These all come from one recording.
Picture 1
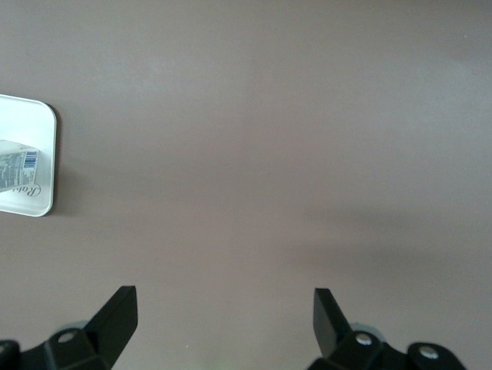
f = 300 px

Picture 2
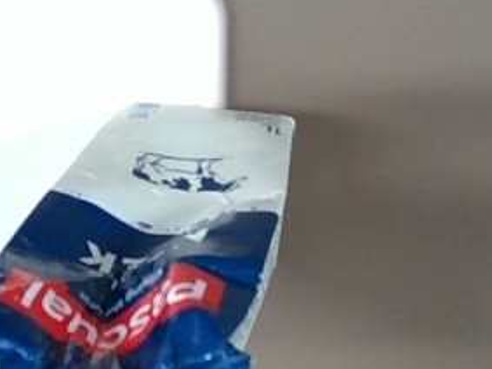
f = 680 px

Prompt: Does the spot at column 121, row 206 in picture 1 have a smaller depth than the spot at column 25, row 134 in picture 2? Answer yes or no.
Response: No

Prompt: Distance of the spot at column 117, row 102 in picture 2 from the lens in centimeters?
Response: Around 35.0 cm

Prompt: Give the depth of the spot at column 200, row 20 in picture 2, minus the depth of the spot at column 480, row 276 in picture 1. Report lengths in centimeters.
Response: -23.7 cm

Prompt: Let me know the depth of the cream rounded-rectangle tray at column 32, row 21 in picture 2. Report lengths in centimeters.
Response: Around 34.1 cm

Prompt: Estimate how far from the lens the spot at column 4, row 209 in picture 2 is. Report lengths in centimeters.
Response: Around 37.2 cm

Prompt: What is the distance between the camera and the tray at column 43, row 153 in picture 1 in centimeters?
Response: Around 56.6 cm

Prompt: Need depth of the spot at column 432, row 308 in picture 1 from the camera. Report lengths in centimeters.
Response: Around 58.9 cm

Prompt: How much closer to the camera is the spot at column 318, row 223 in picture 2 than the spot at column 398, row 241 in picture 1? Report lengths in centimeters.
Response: 19.7 cm

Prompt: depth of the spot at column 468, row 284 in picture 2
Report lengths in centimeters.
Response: Around 37.8 cm

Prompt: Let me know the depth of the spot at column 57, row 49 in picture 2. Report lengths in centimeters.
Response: Around 34.4 cm

